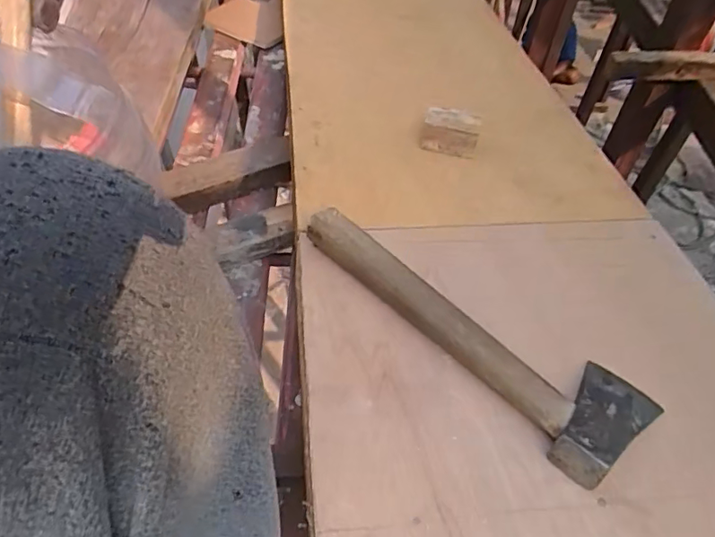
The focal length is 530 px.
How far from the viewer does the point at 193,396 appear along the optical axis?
195 mm

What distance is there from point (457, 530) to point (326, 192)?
0.374 m

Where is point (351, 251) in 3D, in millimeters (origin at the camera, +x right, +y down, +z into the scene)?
(-6, -16, 507)

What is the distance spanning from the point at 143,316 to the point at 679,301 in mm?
544

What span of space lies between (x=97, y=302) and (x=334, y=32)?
98.9cm

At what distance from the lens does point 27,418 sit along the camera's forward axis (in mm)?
148

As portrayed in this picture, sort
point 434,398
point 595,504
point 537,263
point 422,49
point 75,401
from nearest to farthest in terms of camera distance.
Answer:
point 75,401
point 595,504
point 434,398
point 537,263
point 422,49

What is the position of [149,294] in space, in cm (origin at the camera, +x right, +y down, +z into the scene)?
(-6.4, 0.8, 16.3)

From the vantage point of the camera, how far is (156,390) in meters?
0.168

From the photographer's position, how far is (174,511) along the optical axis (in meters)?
0.234

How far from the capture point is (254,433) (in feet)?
0.808

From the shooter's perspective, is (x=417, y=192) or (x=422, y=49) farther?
(x=422, y=49)

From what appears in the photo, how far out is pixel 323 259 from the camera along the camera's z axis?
542mm

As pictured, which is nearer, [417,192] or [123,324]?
[123,324]

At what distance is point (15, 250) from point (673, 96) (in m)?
1.186

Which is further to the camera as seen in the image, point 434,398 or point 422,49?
point 422,49

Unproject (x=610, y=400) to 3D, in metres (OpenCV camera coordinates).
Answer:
(0.201, 0.105, 0.425)

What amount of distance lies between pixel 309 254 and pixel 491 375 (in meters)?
0.217

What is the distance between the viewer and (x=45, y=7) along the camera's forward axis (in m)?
0.538

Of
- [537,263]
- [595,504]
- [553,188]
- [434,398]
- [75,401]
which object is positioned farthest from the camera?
[553,188]

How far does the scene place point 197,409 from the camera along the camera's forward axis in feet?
0.666

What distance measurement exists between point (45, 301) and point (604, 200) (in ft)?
2.025

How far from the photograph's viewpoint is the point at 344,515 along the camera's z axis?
1.201 ft
